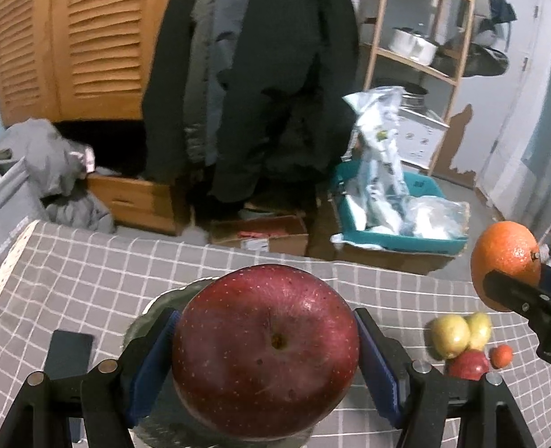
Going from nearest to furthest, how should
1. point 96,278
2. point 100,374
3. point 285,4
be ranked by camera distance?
point 100,374 → point 96,278 → point 285,4

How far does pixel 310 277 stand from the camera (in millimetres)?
103

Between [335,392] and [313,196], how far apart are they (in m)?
0.760

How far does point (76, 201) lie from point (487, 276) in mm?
947

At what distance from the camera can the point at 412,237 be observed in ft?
1.821

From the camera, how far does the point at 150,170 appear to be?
0.608m

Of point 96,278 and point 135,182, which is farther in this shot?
point 135,182

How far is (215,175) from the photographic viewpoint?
1.889ft

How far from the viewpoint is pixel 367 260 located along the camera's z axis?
60.6 centimetres

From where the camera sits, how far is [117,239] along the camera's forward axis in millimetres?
392

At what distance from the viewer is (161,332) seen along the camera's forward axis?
0.088 meters

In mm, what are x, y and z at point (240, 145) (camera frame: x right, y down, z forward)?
(-67, -157, 525)

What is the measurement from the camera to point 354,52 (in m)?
0.540

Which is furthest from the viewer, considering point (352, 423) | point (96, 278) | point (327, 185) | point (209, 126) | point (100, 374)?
point (327, 185)

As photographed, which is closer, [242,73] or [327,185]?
[242,73]

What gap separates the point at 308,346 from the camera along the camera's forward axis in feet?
0.265

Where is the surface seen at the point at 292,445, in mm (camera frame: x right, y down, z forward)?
(20, 213, 201)

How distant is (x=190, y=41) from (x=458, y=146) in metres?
1.771

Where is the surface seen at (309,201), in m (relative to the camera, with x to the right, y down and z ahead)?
(0.106, -0.070, 0.858)

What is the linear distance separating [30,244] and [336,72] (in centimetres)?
69.6

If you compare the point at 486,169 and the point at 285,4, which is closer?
the point at 285,4

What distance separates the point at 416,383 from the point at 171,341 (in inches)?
3.40

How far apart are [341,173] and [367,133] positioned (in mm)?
194
